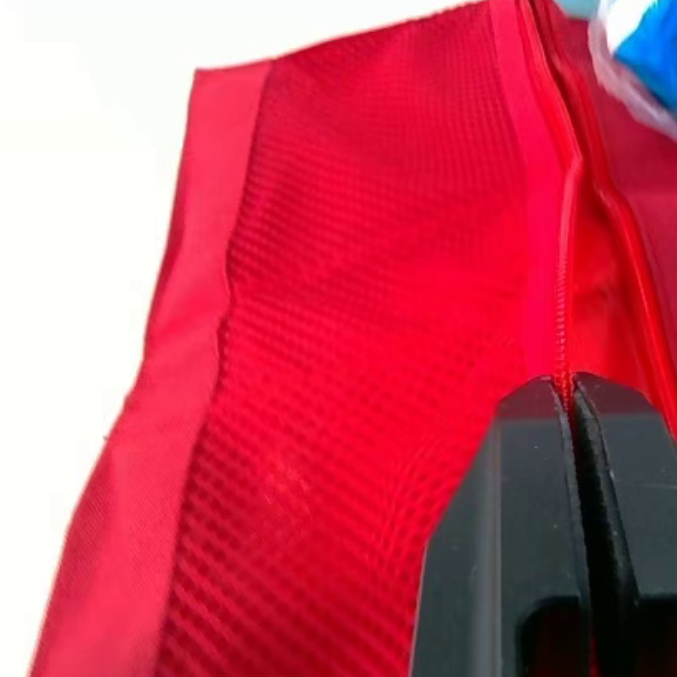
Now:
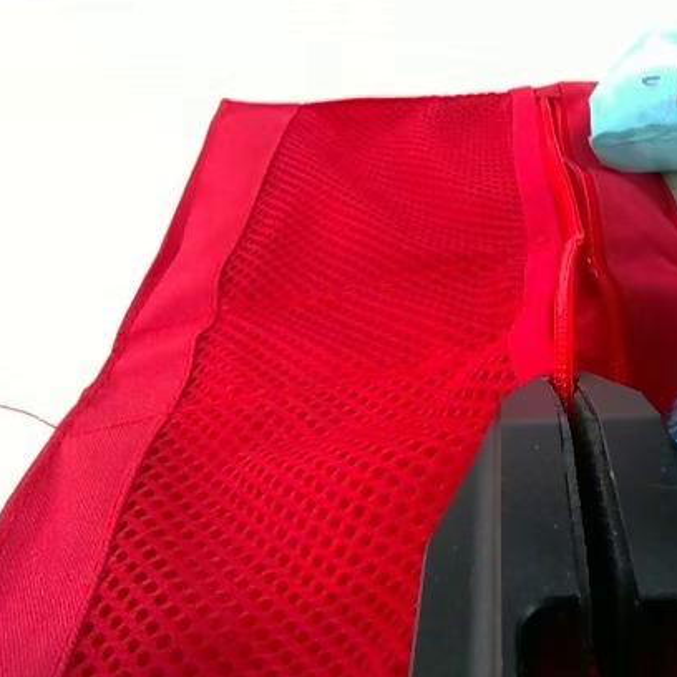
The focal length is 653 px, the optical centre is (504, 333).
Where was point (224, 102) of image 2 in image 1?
[198, 71]
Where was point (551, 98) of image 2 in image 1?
out of view
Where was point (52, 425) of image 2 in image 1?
[100, 430]
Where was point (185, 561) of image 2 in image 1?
[228, 547]
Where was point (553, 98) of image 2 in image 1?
out of view
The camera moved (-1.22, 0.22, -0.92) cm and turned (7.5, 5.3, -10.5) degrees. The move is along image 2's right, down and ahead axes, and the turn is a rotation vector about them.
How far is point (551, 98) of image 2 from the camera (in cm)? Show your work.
Same point in image 1: out of view, so can't triangulate
Depth by eye ≈ 24.3 cm
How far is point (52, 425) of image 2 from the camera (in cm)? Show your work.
Same point in image 1: (100, 430)
Lens distortion: too large to triangulate
Depth by eye ≈ 18.3 cm
